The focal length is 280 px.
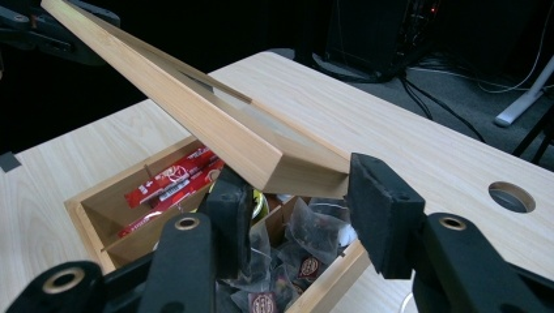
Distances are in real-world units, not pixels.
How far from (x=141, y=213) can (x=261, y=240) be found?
0.17 metres

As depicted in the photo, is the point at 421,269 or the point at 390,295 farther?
the point at 390,295

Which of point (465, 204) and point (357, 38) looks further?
point (357, 38)

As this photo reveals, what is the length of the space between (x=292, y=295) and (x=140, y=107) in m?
0.44

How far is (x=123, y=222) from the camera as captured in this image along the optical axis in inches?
12.39

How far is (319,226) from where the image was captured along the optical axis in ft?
0.81

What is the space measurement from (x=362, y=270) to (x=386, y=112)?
0.30 m

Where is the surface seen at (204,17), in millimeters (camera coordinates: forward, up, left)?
(1084, 537, 274)

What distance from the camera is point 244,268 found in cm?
8.0

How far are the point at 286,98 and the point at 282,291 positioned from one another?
37.4 centimetres

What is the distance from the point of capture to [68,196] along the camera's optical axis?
1.216ft

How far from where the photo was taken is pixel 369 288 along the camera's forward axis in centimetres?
27.7

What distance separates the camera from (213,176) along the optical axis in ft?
0.95

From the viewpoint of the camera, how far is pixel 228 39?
1216 millimetres

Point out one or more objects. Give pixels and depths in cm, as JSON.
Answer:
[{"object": "box", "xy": [84, 211], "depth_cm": 26.1}, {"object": "tea bags", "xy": [309, 247], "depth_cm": 24.1}]

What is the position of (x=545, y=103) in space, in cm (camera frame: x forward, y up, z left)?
(159.2, 30.2, -152.4)

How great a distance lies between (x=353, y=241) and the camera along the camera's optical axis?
0.760ft

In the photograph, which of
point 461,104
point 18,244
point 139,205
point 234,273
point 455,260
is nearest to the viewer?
point 455,260
